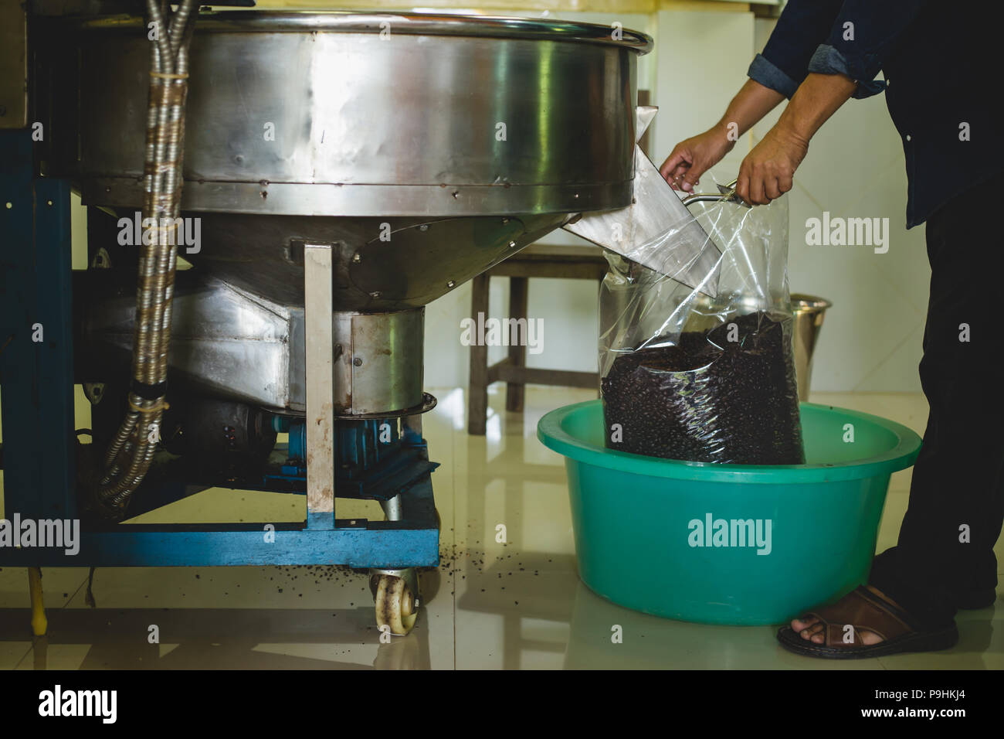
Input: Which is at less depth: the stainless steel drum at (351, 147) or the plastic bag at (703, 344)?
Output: stainless steel drum
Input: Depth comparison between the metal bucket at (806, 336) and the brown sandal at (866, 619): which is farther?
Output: metal bucket
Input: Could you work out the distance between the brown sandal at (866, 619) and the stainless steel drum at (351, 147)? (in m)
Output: 1.02
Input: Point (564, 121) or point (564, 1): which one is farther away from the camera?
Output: point (564, 1)
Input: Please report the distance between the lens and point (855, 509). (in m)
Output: 2.34
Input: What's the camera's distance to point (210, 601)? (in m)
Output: 2.45
